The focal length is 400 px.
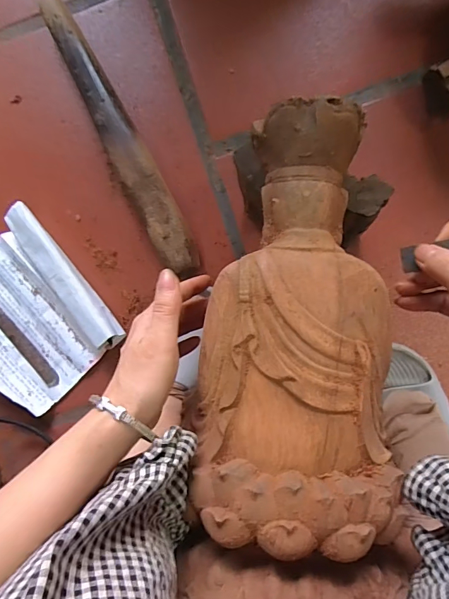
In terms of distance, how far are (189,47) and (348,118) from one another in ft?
1.185

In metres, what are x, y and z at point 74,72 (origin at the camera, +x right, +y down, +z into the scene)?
(-0.189, -0.284, 0.536)

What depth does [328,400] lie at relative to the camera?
28.7 centimetres

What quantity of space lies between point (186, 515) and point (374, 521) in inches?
5.42

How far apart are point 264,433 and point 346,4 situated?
0.538 meters

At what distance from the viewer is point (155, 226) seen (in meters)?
0.483

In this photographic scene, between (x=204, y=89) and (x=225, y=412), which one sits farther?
(x=204, y=89)

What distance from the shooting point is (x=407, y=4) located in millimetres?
515

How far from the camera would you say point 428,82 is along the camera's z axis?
0.468 metres

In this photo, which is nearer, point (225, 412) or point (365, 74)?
point (225, 412)

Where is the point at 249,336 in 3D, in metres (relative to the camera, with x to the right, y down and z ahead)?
(0.019, 0.027, 0.291)

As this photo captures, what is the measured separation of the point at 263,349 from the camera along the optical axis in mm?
290

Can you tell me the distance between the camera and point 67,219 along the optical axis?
54.9 cm

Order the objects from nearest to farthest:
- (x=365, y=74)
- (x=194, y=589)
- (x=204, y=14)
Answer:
1. (x=194, y=589)
2. (x=365, y=74)
3. (x=204, y=14)

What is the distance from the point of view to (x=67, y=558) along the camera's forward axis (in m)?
0.194

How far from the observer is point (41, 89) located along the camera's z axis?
1.878 feet

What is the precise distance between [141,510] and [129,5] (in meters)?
0.620

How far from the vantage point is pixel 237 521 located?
271mm

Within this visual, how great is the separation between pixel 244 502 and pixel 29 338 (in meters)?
0.394

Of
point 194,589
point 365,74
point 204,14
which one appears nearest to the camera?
point 194,589

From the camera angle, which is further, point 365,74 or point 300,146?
point 365,74

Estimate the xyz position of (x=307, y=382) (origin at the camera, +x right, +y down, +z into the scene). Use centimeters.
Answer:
(6.0, 6.0, 28.5)

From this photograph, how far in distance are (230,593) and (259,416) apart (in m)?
0.130
